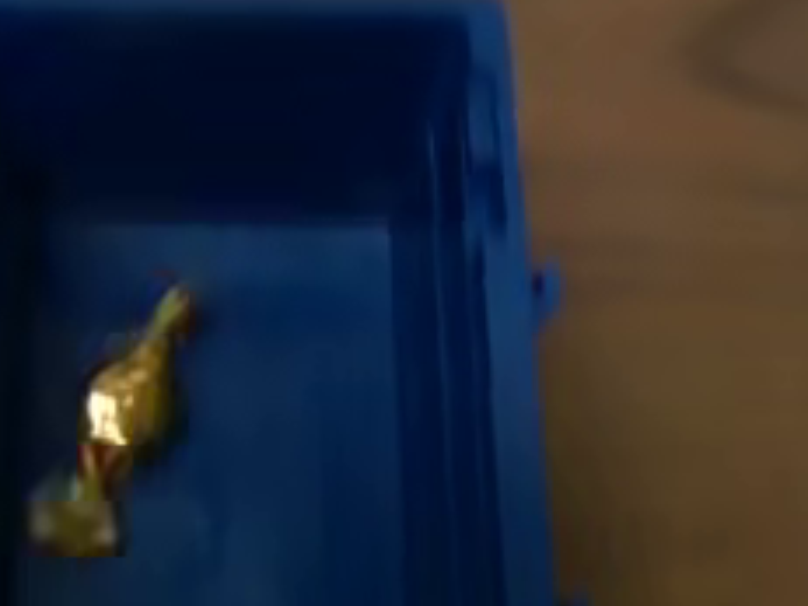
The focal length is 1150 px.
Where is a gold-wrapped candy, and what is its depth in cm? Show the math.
Location: (134, 383)
Edge pixels: (62, 551), (179, 289)
Apparent size = √((179 − 62)² + (551 − 289)²) = 287 px
Physical size ≈ 6.1 cm
Depth = focal length × physical size / apparent size = 1150 × 6.1 / 287 = 24.4 cm
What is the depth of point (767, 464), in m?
0.259
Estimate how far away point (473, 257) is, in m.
0.185
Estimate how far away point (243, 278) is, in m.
0.260
